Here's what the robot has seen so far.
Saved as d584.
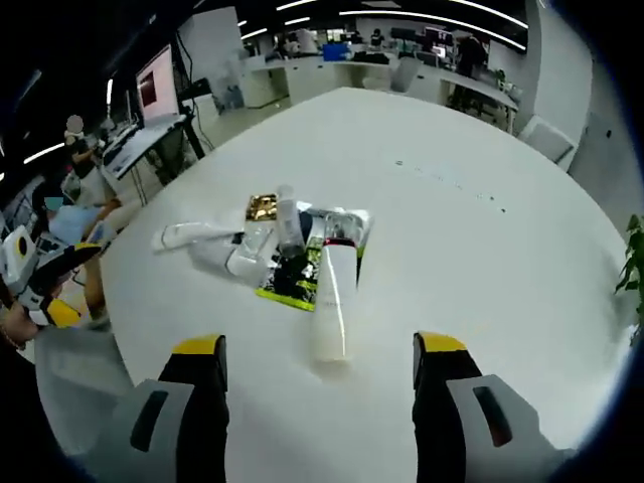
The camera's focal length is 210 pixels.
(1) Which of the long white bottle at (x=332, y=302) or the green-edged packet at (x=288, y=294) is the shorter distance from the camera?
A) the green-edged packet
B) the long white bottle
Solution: B) the long white bottle
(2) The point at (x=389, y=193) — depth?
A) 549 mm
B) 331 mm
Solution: B) 331 mm
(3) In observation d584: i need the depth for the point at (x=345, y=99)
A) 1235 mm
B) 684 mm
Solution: B) 684 mm
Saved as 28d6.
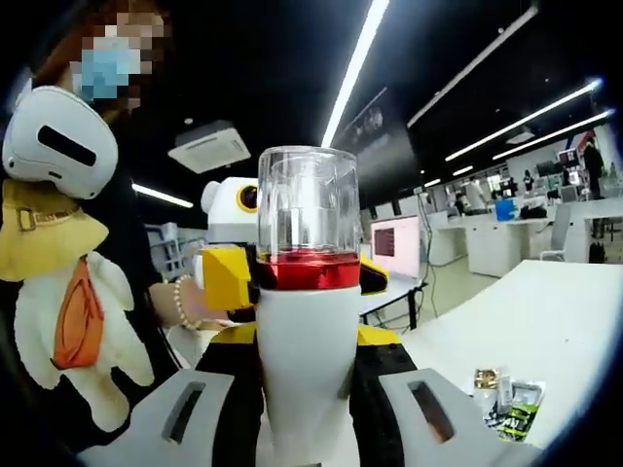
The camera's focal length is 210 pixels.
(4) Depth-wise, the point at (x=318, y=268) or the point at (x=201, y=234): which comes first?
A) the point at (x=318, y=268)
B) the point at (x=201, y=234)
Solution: A) the point at (x=318, y=268)
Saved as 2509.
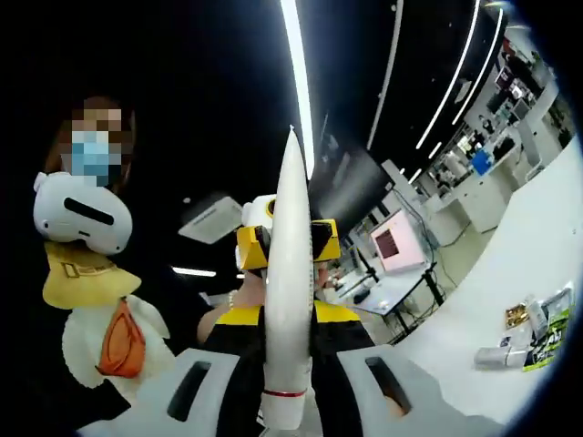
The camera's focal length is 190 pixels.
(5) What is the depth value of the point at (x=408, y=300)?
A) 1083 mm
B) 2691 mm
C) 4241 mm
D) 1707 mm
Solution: D) 1707 mm
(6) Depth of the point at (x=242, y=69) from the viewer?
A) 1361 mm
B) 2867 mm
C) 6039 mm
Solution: A) 1361 mm
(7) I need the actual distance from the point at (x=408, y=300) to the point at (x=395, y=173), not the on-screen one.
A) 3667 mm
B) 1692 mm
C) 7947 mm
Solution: A) 3667 mm
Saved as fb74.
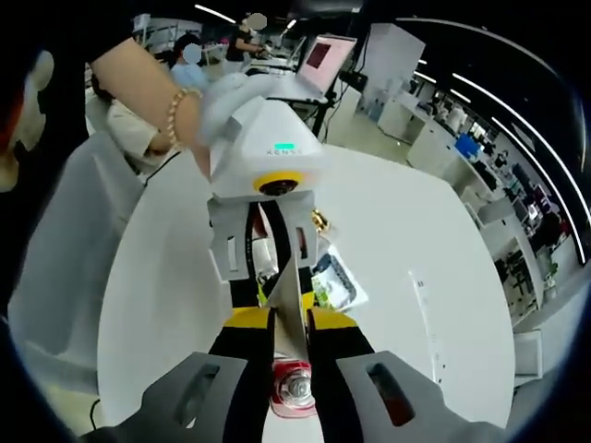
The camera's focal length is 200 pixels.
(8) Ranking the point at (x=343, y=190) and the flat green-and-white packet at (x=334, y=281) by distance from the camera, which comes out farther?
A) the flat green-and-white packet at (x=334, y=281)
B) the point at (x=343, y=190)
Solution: B) the point at (x=343, y=190)
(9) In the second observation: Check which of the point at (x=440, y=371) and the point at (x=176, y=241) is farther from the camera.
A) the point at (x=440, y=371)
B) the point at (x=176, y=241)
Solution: B) the point at (x=176, y=241)
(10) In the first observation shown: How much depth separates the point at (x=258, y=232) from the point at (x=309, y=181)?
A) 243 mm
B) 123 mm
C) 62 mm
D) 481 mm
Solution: C) 62 mm
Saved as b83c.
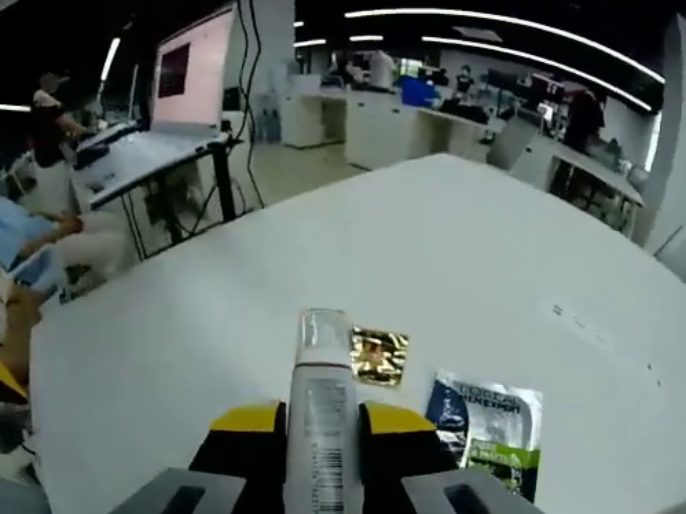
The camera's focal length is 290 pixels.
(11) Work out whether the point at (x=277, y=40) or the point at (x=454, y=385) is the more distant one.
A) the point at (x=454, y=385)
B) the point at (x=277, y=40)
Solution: B) the point at (x=277, y=40)
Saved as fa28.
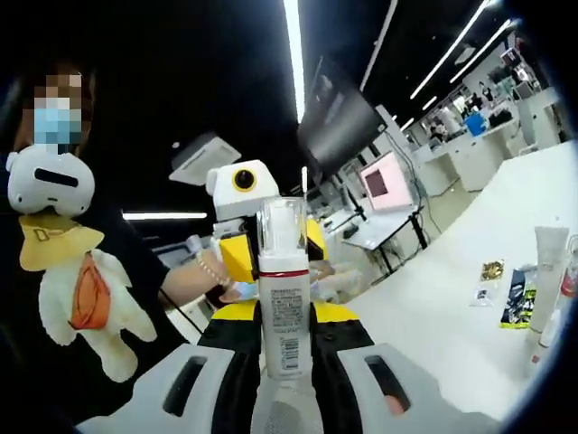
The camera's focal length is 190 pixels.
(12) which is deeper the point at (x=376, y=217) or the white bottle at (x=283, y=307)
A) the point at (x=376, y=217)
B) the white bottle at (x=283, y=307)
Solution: A) the point at (x=376, y=217)
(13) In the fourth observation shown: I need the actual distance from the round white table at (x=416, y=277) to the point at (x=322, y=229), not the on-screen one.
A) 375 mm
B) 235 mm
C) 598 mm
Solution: B) 235 mm
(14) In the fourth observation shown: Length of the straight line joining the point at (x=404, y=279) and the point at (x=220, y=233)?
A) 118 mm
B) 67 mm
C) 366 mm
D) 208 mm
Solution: C) 366 mm
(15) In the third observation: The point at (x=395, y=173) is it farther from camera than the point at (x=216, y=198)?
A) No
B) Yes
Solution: B) Yes
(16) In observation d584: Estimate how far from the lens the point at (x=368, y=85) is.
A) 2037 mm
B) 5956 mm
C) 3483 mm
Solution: A) 2037 mm
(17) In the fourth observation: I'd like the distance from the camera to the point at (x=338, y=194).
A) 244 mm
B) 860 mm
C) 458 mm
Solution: C) 458 mm
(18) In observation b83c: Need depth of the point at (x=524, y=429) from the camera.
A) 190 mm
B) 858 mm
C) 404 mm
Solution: A) 190 mm
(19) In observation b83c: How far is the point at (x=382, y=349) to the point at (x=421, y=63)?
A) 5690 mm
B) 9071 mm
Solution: A) 5690 mm
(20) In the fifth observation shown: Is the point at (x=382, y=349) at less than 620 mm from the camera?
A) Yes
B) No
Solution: A) Yes
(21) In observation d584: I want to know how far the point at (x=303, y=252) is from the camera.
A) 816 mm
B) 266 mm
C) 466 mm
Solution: B) 266 mm
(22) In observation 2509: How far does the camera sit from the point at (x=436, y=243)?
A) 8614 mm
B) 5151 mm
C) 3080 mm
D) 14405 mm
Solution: C) 3080 mm
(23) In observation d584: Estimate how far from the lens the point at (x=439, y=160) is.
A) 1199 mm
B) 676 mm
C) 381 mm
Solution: C) 381 mm
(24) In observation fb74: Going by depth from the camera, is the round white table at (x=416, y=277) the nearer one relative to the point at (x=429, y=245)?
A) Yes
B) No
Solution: A) Yes
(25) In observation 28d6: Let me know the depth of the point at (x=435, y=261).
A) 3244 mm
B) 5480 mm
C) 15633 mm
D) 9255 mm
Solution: A) 3244 mm
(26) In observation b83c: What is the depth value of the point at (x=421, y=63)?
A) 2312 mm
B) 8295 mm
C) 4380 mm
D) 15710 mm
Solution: C) 4380 mm
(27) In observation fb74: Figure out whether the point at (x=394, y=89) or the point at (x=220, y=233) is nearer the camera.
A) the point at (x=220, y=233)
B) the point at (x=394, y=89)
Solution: A) the point at (x=220, y=233)
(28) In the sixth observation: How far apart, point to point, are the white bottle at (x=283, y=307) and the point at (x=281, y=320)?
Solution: 8 mm
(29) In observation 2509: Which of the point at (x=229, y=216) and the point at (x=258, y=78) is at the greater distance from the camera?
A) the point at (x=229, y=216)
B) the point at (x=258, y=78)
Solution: A) the point at (x=229, y=216)
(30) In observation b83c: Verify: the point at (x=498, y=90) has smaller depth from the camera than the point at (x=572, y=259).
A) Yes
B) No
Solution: B) No
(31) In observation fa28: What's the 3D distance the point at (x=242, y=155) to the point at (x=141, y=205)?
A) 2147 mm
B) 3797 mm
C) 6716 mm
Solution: A) 2147 mm
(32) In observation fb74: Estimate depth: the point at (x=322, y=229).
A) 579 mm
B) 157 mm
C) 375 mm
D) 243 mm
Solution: C) 375 mm
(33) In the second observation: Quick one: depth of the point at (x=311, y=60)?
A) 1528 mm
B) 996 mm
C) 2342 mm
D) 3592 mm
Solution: A) 1528 mm
